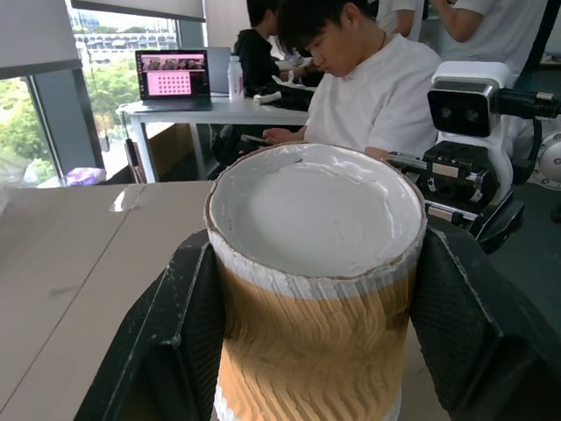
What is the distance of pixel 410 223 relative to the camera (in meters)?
0.081

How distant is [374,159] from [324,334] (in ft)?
0.167

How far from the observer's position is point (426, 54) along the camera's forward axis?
2.729 feet

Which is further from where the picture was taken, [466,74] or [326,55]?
[326,55]

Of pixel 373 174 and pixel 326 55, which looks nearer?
pixel 373 174

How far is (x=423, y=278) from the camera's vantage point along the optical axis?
80mm

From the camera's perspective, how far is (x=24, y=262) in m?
0.409

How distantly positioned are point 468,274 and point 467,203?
190mm

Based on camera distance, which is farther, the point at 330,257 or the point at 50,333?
the point at 50,333

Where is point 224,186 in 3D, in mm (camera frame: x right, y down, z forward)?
(-15, -7, 96)

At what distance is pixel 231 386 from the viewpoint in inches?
3.66

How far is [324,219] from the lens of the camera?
8.7 centimetres

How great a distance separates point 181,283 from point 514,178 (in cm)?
28.3

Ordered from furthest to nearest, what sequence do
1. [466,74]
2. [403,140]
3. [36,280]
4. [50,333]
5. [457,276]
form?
[403,140], [36,280], [50,333], [466,74], [457,276]

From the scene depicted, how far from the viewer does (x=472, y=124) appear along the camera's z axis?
0.781ft

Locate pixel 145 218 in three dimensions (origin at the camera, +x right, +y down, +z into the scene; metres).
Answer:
(-0.192, 0.009, 0.498)

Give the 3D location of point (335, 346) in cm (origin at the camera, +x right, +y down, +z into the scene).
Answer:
(1.2, 2.9, 7.4)

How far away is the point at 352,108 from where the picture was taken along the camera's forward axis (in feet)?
2.919

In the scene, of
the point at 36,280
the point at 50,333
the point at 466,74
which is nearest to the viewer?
the point at 466,74

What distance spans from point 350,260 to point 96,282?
37.5 centimetres

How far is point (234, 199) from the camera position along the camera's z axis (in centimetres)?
9.2

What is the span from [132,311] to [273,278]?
2.7 centimetres

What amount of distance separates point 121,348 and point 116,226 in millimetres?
467
